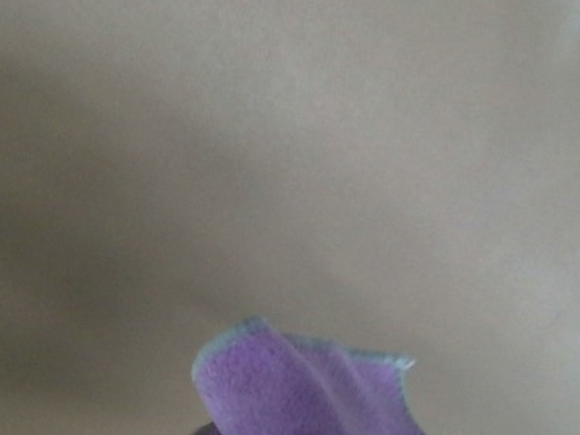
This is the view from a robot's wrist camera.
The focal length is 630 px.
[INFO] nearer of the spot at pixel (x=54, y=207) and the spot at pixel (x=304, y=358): The spot at pixel (x=304, y=358).
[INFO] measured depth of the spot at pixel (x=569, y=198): 59.1 centimeters.
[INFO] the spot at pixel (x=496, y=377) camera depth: 67.6 centimeters.
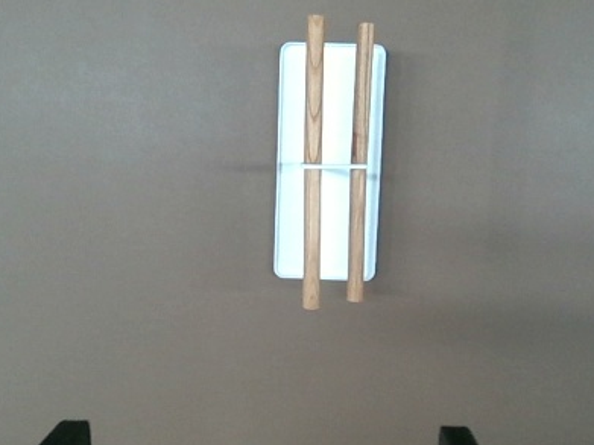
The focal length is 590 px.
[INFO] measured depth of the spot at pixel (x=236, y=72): 60.5 centimeters.
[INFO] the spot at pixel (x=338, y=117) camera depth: 59.7 centimeters.
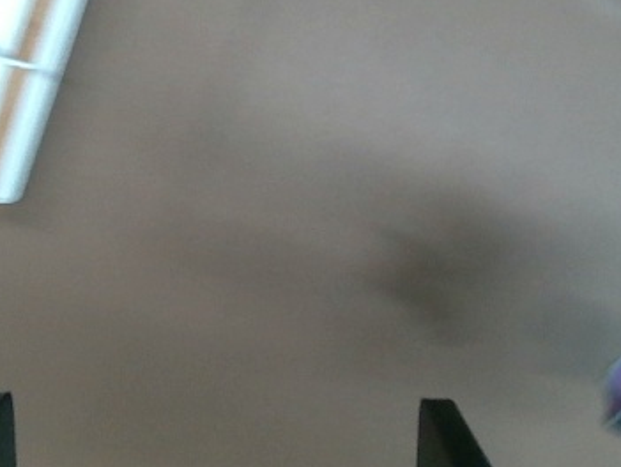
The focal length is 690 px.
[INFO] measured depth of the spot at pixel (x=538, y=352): 78.6 centimeters.
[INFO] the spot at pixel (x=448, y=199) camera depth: 68.3 centimeters.
